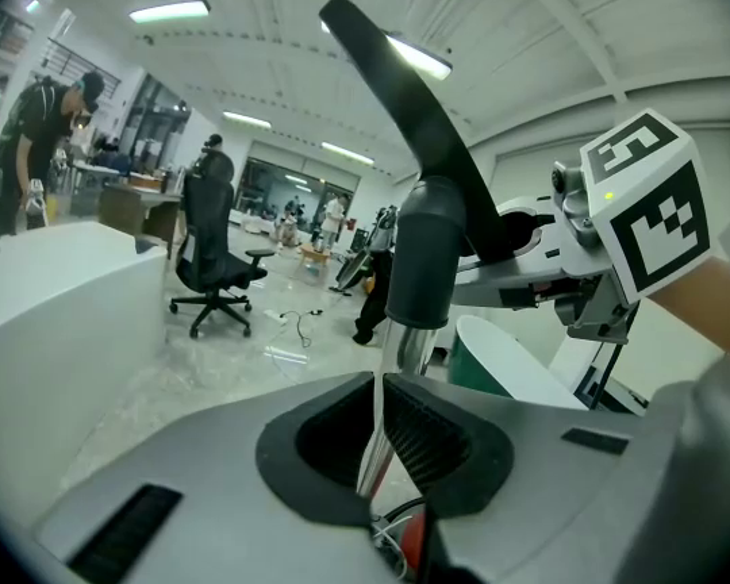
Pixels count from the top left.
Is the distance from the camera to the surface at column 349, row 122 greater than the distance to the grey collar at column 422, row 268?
yes
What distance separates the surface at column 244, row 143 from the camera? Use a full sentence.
Looking through the camera, the surface at column 244, row 143 is about 3.84 metres away.
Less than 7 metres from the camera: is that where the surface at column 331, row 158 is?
yes
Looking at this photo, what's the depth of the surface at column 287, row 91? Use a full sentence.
From the viewpoint of this photo, the surface at column 287, row 91 is 2.44 metres away.
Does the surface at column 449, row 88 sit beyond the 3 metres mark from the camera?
no
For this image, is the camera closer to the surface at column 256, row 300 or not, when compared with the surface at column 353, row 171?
yes
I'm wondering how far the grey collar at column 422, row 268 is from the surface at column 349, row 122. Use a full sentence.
The estimated distance from the grey collar at column 422, row 268 to the surface at column 349, row 122 is 4.47 metres.
